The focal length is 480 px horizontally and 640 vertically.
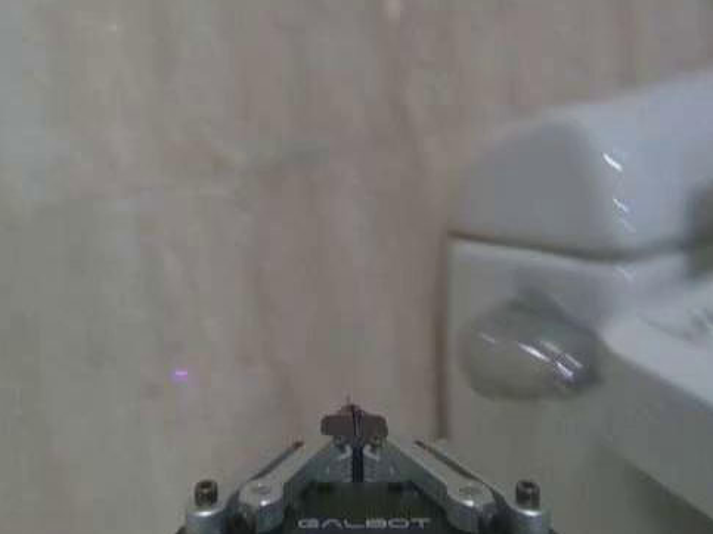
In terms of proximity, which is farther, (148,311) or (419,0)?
(419,0)

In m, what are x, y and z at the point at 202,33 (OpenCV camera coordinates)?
(-0.098, -0.111, 0.302)

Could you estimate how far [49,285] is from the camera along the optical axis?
0.264 metres

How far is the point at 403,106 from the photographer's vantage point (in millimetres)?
358

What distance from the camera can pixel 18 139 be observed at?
0.854 ft

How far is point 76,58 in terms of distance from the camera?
0.895 feet

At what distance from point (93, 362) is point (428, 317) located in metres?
0.249

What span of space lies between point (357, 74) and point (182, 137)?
0.127 m

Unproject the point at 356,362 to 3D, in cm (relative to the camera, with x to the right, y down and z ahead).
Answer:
(-0.1, 5.1, 34.2)

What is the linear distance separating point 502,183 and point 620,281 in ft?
0.314

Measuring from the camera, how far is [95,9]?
0.911 feet

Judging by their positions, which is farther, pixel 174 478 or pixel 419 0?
pixel 419 0

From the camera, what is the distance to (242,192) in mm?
309

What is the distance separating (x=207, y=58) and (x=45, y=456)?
0.662ft

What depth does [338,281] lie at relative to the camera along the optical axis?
33.3 centimetres

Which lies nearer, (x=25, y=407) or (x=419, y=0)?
(x=25, y=407)

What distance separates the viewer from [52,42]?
0.880ft

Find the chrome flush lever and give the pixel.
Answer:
(523, 350)
